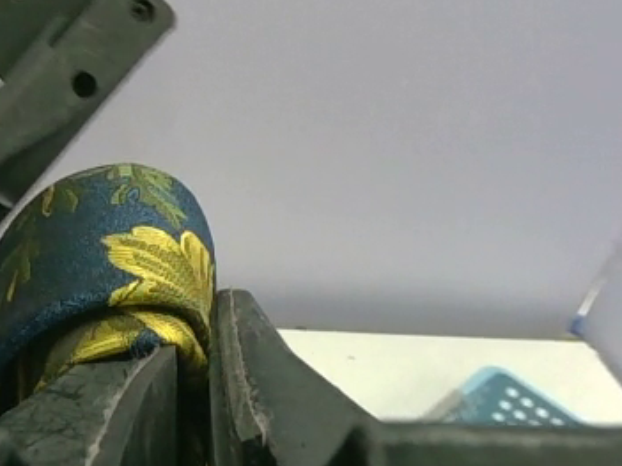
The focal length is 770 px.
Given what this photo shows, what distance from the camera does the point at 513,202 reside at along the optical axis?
0.86 metres

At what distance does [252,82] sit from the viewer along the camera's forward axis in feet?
2.28

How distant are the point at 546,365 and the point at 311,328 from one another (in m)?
0.26

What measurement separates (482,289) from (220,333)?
2.742ft

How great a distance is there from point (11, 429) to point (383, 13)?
656mm

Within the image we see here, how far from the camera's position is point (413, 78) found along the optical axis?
0.74 meters

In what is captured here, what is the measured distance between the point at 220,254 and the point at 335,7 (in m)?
0.28

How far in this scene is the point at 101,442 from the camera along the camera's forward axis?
7.4 cm

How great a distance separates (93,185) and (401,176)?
0.69 metres

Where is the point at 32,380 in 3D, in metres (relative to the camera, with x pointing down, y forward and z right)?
(0.021, 0.104, -0.039)

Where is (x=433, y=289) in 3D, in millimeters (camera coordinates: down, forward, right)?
(64, 903, 135)

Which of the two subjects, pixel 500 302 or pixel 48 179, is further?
pixel 500 302

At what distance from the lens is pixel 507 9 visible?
2.361ft

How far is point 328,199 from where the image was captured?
794 millimetres

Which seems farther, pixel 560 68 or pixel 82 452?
pixel 560 68

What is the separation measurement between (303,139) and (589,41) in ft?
0.93

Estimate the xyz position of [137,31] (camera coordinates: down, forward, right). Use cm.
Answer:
(-5.8, 21.5, -5.0)

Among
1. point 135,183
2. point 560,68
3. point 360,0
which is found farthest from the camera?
point 560,68

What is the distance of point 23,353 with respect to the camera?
10.6 centimetres

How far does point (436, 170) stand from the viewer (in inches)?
31.80

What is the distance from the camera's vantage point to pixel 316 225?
0.81 meters

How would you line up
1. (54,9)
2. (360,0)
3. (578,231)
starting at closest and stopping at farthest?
1. (54,9)
2. (360,0)
3. (578,231)

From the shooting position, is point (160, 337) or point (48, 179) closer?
point (160, 337)
